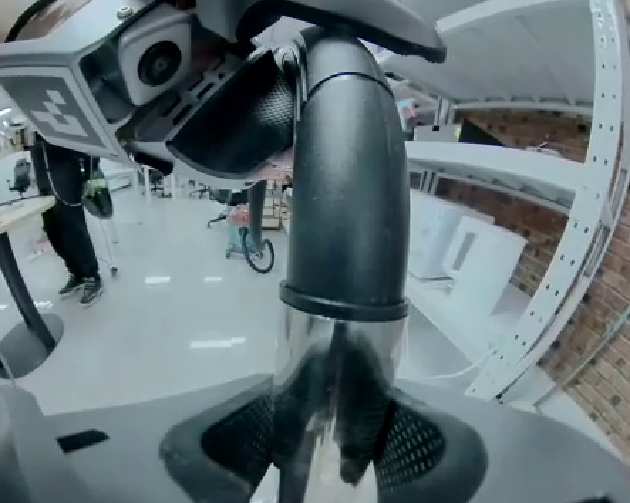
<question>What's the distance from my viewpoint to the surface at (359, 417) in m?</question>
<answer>Approximately 0.06 m.</answer>
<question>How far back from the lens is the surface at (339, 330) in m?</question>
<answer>Approximately 0.06 m.</answer>
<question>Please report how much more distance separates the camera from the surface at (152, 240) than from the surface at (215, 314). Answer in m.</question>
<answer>Approximately 0.88 m.</answer>
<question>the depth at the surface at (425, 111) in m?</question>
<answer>Approximately 1.21 m.</answer>
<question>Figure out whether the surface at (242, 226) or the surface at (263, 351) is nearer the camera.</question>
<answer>The surface at (263, 351).</answer>
